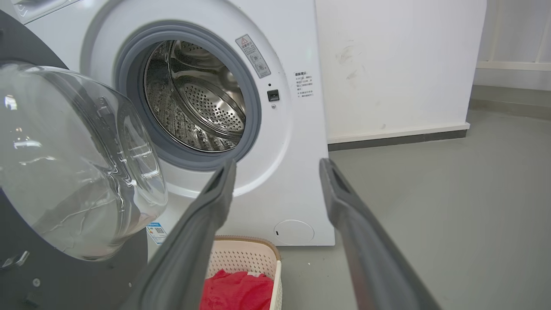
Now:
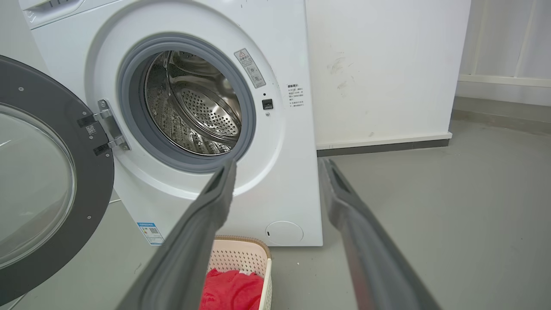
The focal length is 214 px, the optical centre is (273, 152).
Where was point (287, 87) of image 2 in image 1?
[295, 75]
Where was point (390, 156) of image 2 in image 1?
[404, 149]
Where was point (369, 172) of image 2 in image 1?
[382, 166]
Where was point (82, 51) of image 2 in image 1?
[76, 45]
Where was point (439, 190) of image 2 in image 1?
[458, 185]
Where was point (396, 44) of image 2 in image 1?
[409, 29]
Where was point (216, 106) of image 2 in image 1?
[220, 100]
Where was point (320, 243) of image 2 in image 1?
[332, 242]
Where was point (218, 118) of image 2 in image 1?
[223, 113]
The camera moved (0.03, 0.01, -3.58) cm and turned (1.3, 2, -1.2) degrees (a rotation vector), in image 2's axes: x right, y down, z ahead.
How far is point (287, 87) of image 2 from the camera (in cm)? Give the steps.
Same point in image 1: (295, 75)
Lens distortion: small
Without the rotation = (295, 75) rotated by (-1.3, -2, 1.2) degrees = (289, 81)
Parallax in y = 81 - 87 = -6 px, too small to triangulate
Depth by eye: about 43.3 cm
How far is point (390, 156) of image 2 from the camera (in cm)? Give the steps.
Same point in image 1: (404, 149)
Lens distortion: small
Without the rotation = (404, 149) rotated by (-1.3, -2, 1.2) degrees = (394, 156)
Parallax in x = 394 - 390 = 4 px, too small to triangulate
Depth by eye: about 107.5 cm
